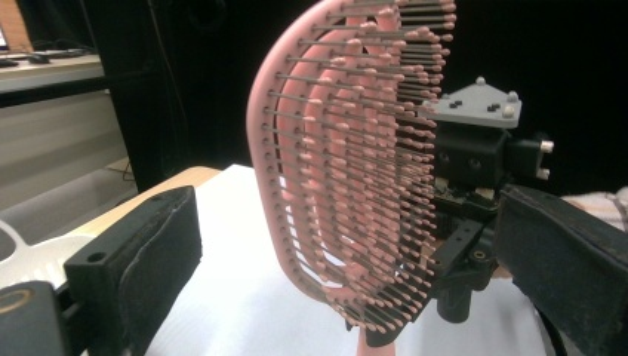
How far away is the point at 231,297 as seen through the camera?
0.34m

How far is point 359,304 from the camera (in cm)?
13.6

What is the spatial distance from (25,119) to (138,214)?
1.58 meters

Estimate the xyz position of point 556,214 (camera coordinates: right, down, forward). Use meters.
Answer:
(0.055, 0.008, 0.072)

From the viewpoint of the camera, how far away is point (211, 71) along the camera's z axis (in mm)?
1434

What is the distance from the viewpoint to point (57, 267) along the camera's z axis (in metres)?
0.26

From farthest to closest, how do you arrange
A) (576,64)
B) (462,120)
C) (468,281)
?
(576,64)
(462,120)
(468,281)

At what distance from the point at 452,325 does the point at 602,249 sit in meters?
0.29

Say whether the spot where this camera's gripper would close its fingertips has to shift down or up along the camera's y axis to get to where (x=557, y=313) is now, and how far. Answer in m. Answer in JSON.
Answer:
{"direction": "down", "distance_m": 0.023}

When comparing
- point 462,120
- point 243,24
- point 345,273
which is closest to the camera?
point 345,273

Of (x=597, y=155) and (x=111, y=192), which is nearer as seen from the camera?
(x=597, y=155)

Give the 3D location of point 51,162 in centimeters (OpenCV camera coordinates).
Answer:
(-110.1, -6.3, 133.5)

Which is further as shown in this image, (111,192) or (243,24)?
(111,192)

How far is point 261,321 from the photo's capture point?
1.021 ft

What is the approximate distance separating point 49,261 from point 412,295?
27.9 centimetres

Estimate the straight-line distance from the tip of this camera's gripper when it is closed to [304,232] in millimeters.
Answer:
26

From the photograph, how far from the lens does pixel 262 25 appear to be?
122.6 cm

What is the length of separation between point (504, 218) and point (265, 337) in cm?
26.8

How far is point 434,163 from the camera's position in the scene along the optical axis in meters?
0.20

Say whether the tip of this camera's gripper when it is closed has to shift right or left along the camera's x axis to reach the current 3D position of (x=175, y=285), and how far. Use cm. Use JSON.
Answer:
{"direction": "left", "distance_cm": 4.4}

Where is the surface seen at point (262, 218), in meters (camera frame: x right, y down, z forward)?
(-0.073, 0.060, 0.469)

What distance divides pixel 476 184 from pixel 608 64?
0.88 m

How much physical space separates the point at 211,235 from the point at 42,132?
1305 mm

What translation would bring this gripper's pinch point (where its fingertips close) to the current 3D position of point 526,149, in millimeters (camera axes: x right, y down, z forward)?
(102, -22, 56)

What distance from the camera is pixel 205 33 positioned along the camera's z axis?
136.8 centimetres

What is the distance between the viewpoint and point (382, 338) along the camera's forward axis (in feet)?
0.45

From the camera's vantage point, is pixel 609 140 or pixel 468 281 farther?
pixel 609 140
